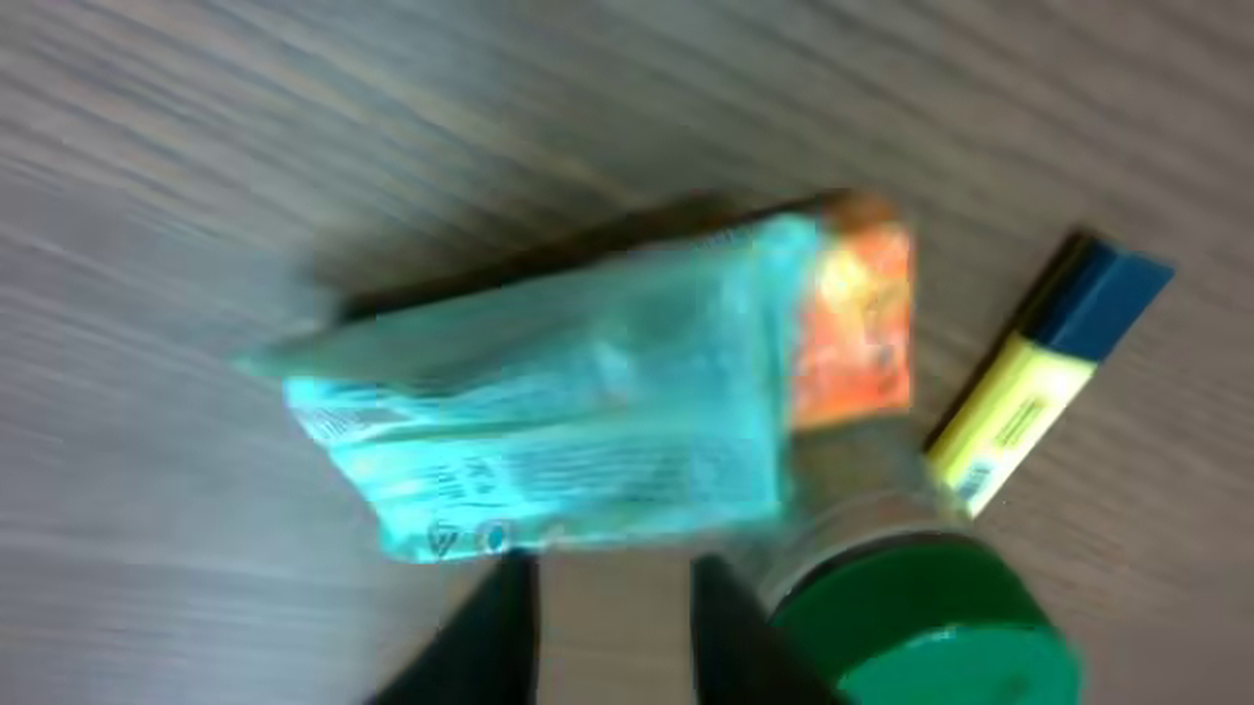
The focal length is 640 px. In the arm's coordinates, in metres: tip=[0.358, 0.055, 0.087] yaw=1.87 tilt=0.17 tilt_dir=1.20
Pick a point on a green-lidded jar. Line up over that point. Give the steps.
Green-lidded jar: pixel (908, 613)
Where the gripper would land: (588, 377)
Offset right in the picture ≈ 0.065 m
Offset up in the picture ≈ -0.042 m
Picture right, in the arm's axes = (cos(yaw), sin(yaw)) = (cos(1.87), sin(1.87)) = (-0.295, 0.956)
Picture up, in the arm's axes = (-sin(yaw), cos(yaw)) = (-0.956, -0.295)
Move = offset right × picture right + offset up × picture up = 0.065 × (-0.295, 0.956) + (-0.042) × (-0.956, -0.295) = (0.021, 0.075) m
Target = tip + move = (0.358, 0.055) + (0.021, 0.075) = (0.379, 0.130) m
Distance to move = √(0.021² + 0.075²) = 0.078 m
Lined up already (within 0.02 m)? 0.078 ≥ 0.02, so no
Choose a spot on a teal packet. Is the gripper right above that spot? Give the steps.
Teal packet: pixel (545, 412)
Where the gripper would land: (588, 377)
Offset right in the picture ≈ -0.010 m
Offset up in the picture ≈ -0.009 m
Picture right, in the arm's axes = (cos(yaw), sin(yaw)) = (cos(1.87), sin(1.87)) = (-0.295, 0.956)
Picture up, in the arm's axes = (-sin(yaw), cos(yaw)) = (-0.956, -0.295)
Move = offset right × picture right + offset up × picture up = -0.010 × (-0.295, 0.956) + (-0.009) × (-0.956, -0.295) = (0.012, -0.007) m
Target = tip + move = (0.358, 0.055) + (0.012, -0.007) = (0.370, 0.048) m
Distance to move = √(0.012² + (-0.007)²) = 0.014 m
Lined up (within 0.02 m)? 0.014 < 0.02, so yes
